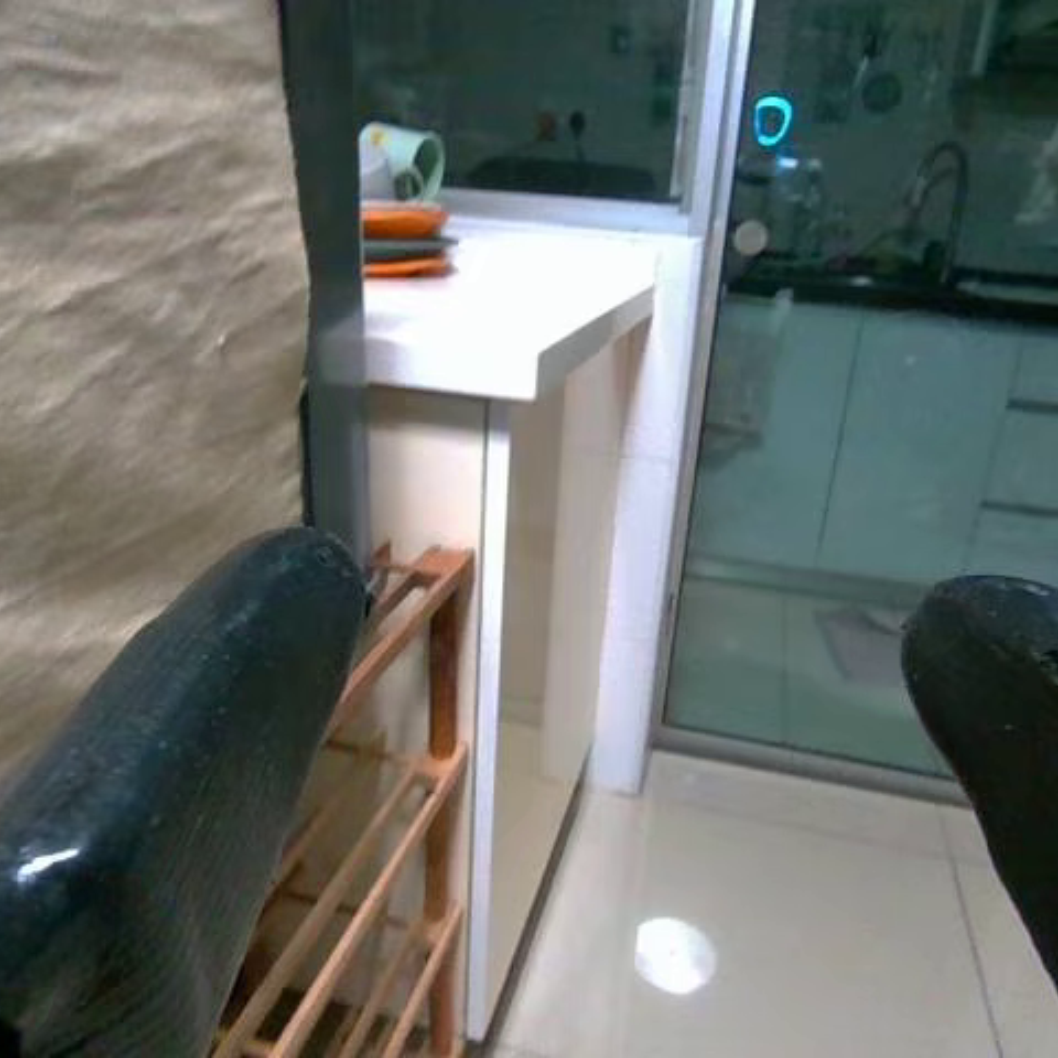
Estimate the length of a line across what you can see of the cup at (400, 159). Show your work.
Real span ≈ 6.4 cm
Edges: (395, 193), (406, 128)
Span in pixels = sqrt((406 - 395)^2 + (193 - 128)^2) = 66 px
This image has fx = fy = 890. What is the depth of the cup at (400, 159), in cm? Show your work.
Distance = focal length * real span / span in pixels = 890 * 6.4 / 66 = 86.3 cm
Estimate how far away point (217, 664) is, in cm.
6.9
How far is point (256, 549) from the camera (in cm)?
8.7
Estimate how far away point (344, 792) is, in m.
0.599
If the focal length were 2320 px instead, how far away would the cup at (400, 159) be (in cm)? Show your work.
Distance = focal length * real span / span in pixels = 2320 * 6.4 / 66 = 225.0 cm
